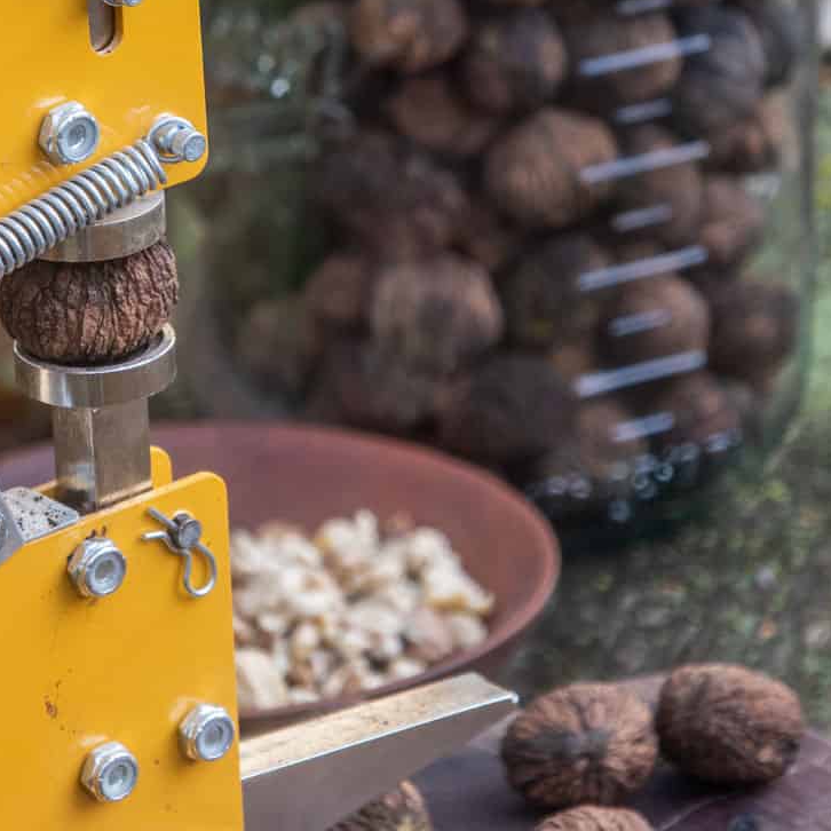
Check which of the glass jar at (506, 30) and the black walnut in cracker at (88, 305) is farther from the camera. the glass jar
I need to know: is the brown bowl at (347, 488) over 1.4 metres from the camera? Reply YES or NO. NO
